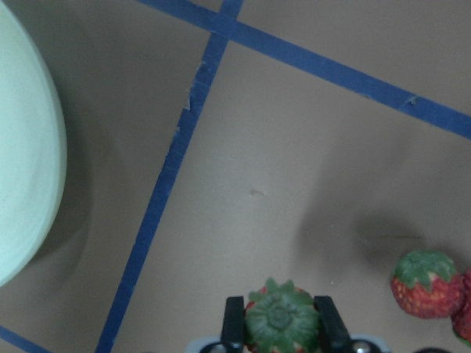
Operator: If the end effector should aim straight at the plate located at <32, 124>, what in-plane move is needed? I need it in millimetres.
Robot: Left: 132 millimetres / up: 88 millimetres.
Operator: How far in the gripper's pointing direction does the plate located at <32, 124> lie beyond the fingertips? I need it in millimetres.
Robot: 45 millimetres.
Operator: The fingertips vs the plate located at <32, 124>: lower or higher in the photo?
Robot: Lower.
